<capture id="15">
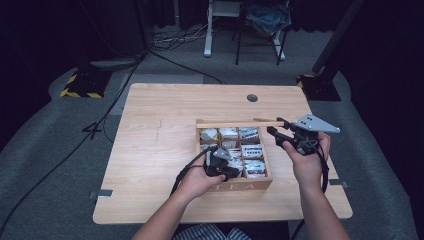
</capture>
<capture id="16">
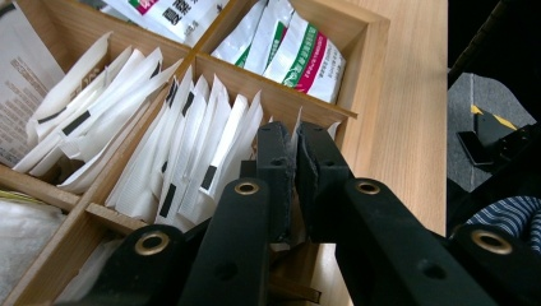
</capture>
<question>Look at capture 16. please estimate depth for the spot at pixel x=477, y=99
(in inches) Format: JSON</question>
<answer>{"value_in": 50.1}</answer>
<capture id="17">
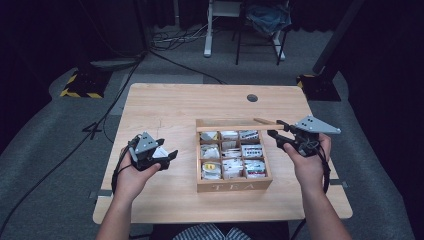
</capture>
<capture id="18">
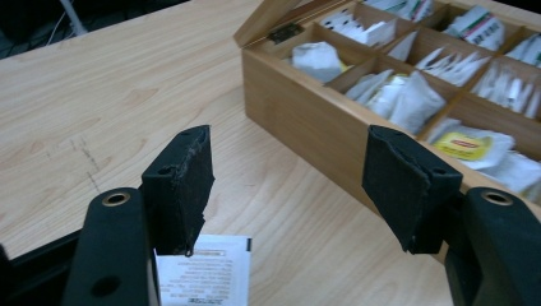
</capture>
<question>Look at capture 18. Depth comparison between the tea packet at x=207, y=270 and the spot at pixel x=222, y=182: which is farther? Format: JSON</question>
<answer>{"value": "spot at pixel x=222, y=182"}</answer>
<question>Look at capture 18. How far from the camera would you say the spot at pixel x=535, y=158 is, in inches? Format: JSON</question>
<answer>{"value_in": 7.1}</answer>
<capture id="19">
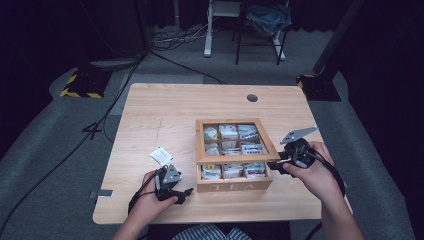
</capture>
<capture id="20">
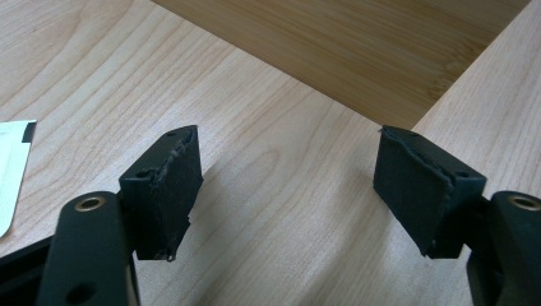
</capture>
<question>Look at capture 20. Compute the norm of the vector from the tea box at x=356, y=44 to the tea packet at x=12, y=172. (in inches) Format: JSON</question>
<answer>{"value_in": 5.3}</answer>
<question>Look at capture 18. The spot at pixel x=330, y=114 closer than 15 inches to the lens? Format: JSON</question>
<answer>{"value": true}</answer>
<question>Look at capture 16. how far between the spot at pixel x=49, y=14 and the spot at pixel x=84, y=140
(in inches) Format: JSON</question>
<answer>{"value_in": 2.7}</answer>
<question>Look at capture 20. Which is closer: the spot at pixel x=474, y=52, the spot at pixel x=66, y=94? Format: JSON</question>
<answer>{"value": "spot at pixel x=474, y=52"}</answer>
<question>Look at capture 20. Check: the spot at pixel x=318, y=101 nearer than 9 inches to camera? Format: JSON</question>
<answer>{"value": true}</answer>
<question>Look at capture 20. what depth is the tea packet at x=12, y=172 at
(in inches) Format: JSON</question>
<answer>{"value_in": 4.1}</answer>
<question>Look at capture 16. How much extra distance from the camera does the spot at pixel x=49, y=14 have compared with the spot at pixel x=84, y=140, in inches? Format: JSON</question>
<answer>{"value_in": 1.0}</answer>
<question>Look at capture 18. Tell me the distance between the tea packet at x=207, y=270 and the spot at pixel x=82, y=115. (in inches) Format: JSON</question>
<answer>{"value_in": 8.4}</answer>
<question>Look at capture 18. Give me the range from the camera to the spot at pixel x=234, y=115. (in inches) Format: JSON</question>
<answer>{"value_in": 11.1}</answer>
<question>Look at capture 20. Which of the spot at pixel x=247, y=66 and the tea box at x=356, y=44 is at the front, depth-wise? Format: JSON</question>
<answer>{"value": "tea box at x=356, y=44"}</answer>
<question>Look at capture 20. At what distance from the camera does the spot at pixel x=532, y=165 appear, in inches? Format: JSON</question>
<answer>{"value_in": 4.3}</answer>
